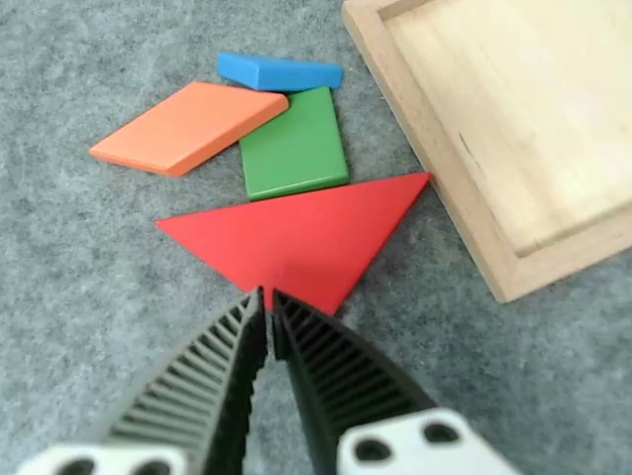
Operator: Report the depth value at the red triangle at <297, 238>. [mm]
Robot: Around 151mm.
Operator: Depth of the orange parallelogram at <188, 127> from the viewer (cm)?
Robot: Roughly 16.2cm.
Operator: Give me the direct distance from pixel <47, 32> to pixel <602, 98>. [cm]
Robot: Somewhere around 22.3cm.
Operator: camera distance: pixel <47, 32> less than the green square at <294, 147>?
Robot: no
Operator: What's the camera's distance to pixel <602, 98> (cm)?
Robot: Maybe 16.0cm.
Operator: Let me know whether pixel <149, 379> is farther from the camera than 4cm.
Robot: yes
